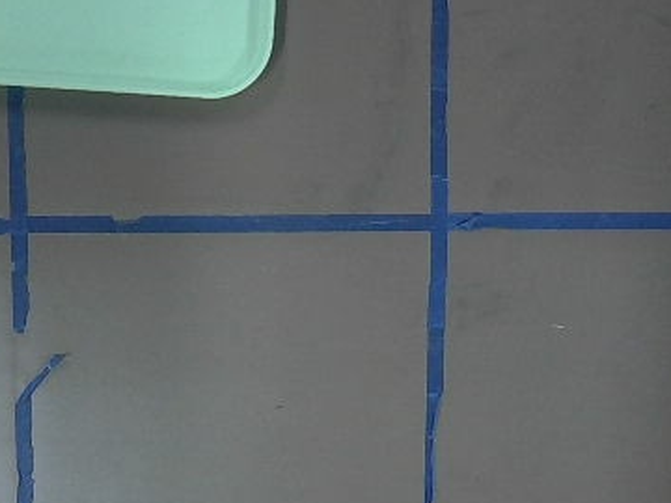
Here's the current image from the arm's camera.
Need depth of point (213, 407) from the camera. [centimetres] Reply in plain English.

In this image, the depth of point (213, 407) is roughly 49.5 cm.

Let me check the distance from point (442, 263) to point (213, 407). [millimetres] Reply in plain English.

A straight line from point (442, 263) to point (213, 407) would be 156 mm long.

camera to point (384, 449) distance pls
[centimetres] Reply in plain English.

From where the picture was taken, point (384, 449) is about 50.5 cm away.

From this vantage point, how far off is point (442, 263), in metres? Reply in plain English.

Point (442, 263) appears at a camera distance of 0.501 m.

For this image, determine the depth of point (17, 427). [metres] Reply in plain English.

The camera sees point (17, 427) at a depth of 0.486 m.

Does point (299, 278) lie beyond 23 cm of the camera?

yes

